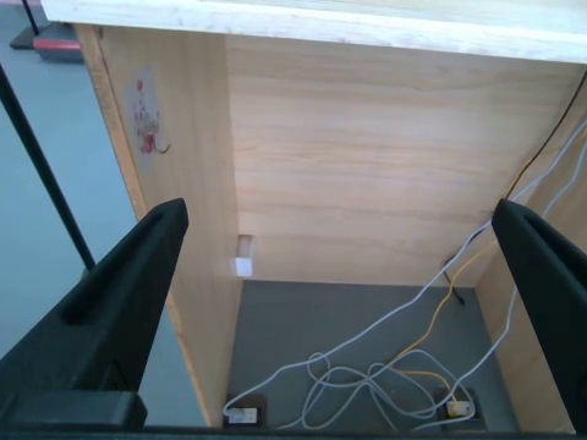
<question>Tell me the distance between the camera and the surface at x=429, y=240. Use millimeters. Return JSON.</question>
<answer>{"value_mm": 1154}</answer>
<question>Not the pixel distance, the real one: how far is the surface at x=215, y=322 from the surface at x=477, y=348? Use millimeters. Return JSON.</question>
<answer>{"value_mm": 785}</answer>
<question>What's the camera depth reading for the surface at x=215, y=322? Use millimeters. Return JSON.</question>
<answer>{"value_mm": 825}</answer>
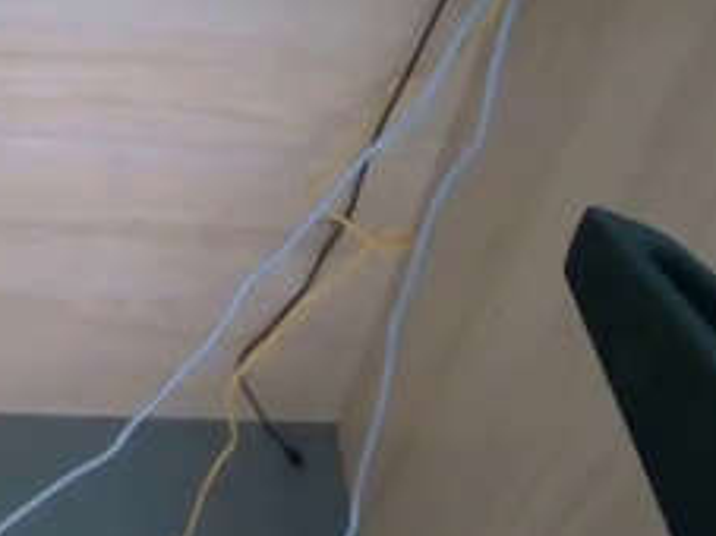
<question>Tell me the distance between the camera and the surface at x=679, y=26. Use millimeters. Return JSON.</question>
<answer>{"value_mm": 725}</answer>
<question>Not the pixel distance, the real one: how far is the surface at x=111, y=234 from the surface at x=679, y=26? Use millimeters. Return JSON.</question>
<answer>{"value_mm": 577}</answer>
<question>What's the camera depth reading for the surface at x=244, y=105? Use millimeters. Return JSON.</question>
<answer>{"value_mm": 993}</answer>
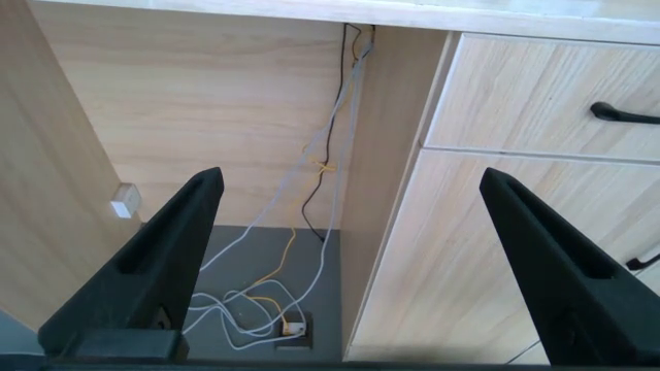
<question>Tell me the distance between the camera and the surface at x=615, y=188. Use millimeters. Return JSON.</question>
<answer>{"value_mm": 430}</answer>
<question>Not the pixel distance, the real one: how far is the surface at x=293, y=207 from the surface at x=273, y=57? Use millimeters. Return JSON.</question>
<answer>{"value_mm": 551}</answer>
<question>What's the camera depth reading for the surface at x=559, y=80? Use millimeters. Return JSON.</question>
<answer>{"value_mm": 324}</answer>
